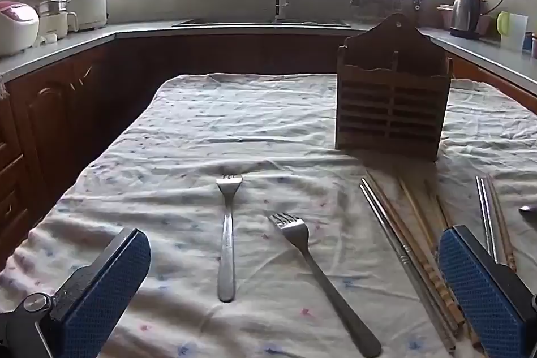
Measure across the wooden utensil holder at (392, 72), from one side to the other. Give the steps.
Physical size ≈ 14.5 cm
Edges: (337, 77), (449, 91)
Size in the image = √((449 − 337)² + (91 − 77)²) = 113 px
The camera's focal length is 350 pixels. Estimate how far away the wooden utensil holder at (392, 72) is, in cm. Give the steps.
Depth = focal length × physical size / size in the image = 350 × 14.5 / 113 = 44.9 cm
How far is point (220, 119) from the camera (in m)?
0.568
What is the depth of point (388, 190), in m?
0.378
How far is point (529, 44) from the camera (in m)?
1.292
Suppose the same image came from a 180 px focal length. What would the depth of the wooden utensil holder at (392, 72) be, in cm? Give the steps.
Depth = focal length × physical size / size in the image = 180 × 14.5 / 113 = 23.1 cm
